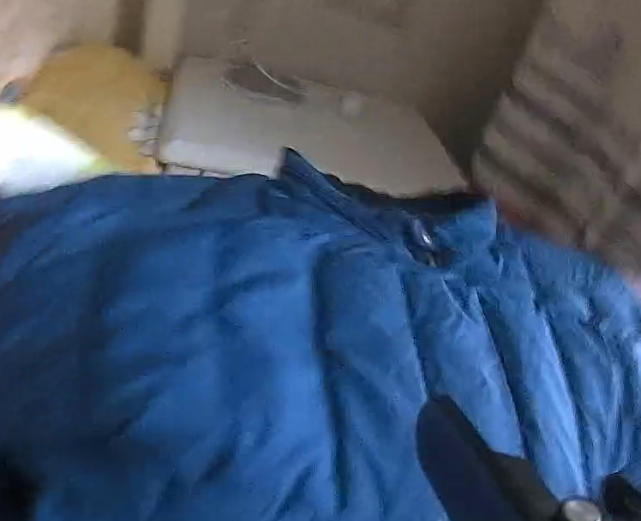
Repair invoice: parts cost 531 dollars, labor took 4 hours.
Question: Give me the depth of the spot at (344,96). Tell me briefly.
Answer: Roughly 951 mm from the viewpoint.

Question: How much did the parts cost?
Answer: The parts cost 531 dollars.

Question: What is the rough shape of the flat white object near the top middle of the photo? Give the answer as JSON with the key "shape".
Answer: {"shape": "rectangular"}

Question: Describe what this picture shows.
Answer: A blue padded jacket is spread out in front of a flat white object, with something yellow on the left, striped fabric on the right and part of a dark gripper at the bottom.

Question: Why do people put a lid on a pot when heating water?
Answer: A lid keeps heat in, so the water boils faster.

Question: which is deeper the jacket seen at (244,377) or the spot at (387,79)
Tell me briefly.
Answer: the spot at (387,79)

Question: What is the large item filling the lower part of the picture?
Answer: It is a blue padded jacket with a stand-up collar.

Question: Of the spot at (560,466) and the spot at (169,66), which one is farther from the camera? Answer in a sentence.
Answer: The farther one is the spot at (169,66).

